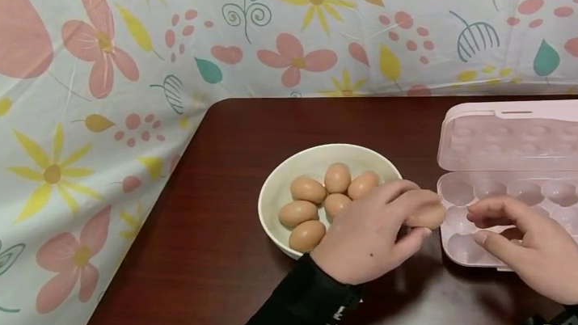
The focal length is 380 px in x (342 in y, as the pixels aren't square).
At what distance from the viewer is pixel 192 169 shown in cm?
77.9

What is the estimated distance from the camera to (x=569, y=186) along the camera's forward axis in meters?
0.506

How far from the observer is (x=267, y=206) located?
573 millimetres

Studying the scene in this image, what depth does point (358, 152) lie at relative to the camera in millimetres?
578

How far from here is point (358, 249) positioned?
383 mm

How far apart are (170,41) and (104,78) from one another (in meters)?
0.205

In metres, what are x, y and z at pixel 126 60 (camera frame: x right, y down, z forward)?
(-0.219, -0.156, 0.560)

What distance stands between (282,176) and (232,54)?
323 millimetres

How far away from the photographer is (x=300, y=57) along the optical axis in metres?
0.713

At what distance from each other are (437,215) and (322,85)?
1.438 feet

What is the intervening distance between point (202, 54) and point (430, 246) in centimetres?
57.4

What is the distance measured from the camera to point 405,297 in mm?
501

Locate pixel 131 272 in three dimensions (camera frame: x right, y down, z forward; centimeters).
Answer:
(-22.9, 18.0, 63.1)

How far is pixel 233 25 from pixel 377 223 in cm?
49.8

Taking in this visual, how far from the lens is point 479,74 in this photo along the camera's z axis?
64.4 centimetres

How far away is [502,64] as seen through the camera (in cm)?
60.7

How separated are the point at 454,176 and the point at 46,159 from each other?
0.513 metres

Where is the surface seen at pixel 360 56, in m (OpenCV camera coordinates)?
(0.131, -0.215, 0.680)
